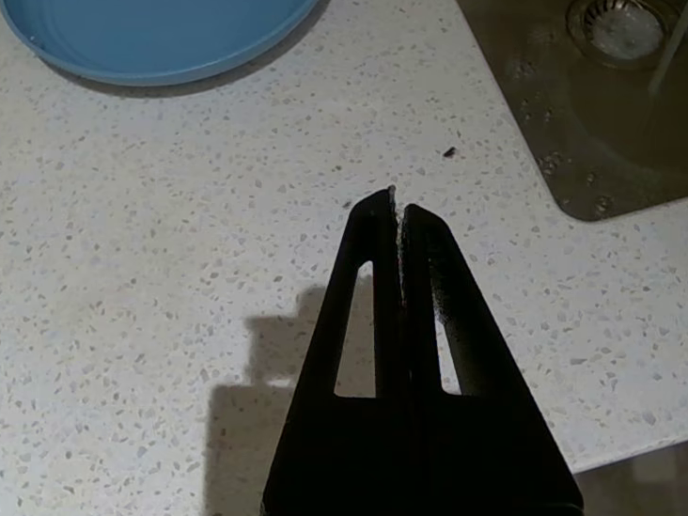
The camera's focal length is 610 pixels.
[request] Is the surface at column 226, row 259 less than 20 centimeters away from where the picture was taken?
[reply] no
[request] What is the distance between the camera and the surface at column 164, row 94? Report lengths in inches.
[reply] 13.2 inches
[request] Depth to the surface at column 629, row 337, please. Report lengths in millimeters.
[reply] 269 millimeters
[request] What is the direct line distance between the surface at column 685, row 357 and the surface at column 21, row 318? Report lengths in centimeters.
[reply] 29.9 centimeters
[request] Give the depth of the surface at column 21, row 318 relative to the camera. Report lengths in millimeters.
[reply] 288 millimeters
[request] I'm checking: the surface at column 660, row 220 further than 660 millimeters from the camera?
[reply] no
